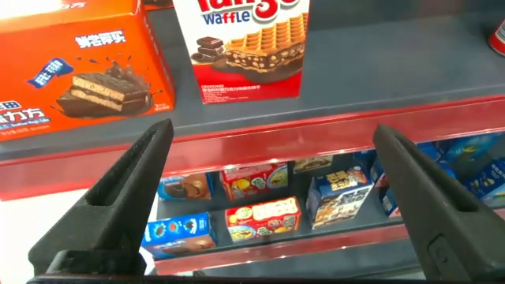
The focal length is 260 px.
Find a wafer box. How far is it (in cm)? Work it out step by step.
Pixel: (245, 34)
Endpoints: (188, 51), (304, 51)
Size in the image = 304 - 188 = 116 px
Actual size ≈ 9.5 cm
Distance = focal length · actual size / size in the image = 260 · 9.5 / 116 = 21.3 cm
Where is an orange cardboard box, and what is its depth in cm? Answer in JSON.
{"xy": [84, 78], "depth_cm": 21.0}
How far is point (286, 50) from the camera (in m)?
0.21
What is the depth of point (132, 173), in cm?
8.9
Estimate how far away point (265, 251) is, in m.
0.56
